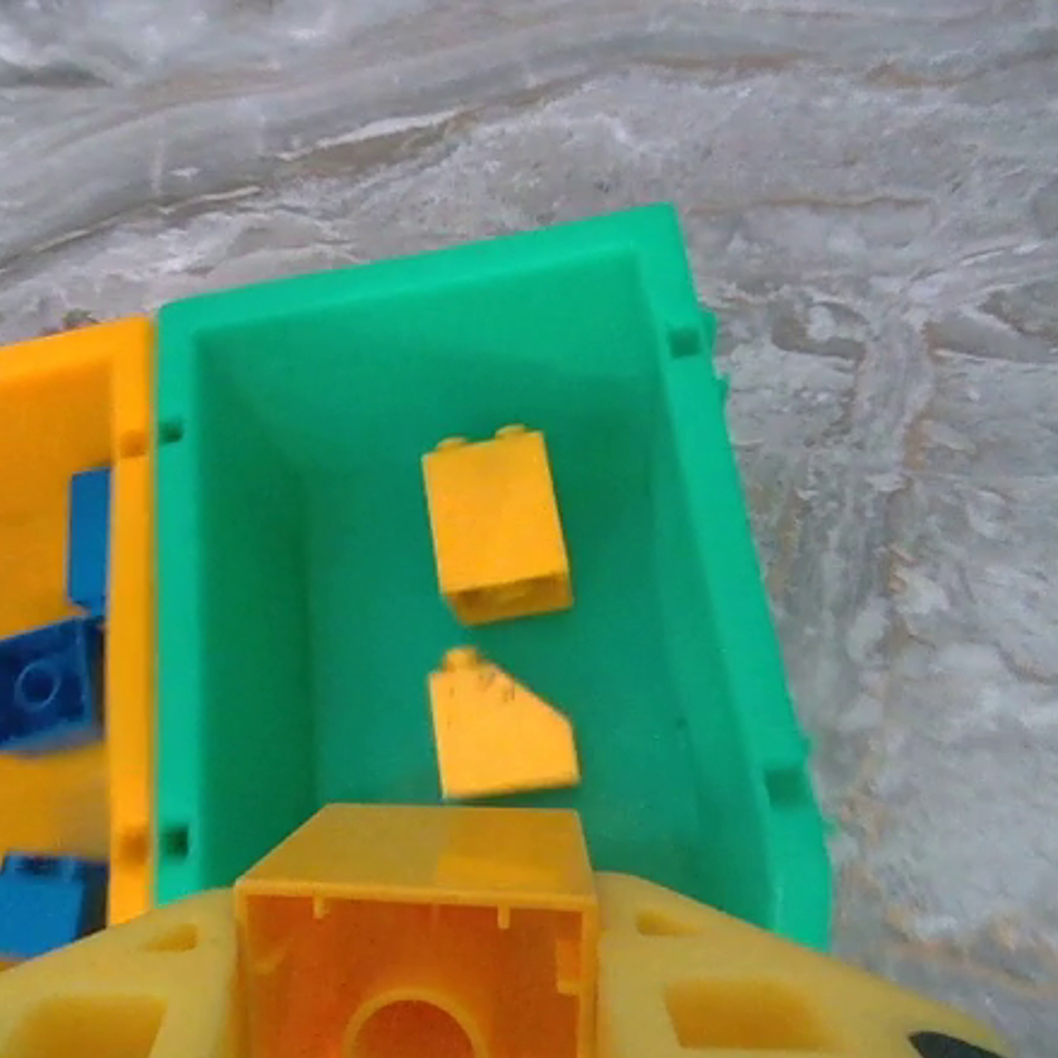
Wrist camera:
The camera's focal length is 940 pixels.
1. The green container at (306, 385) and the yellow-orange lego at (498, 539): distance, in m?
Somewhere around 0.062 m.
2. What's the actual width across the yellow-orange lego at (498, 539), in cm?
About 3.1 cm.
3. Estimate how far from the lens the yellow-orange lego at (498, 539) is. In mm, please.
232 mm, roughly.
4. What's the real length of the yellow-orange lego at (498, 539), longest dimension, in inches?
1.8 in, roughly.
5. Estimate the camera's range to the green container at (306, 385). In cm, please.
23.8 cm.
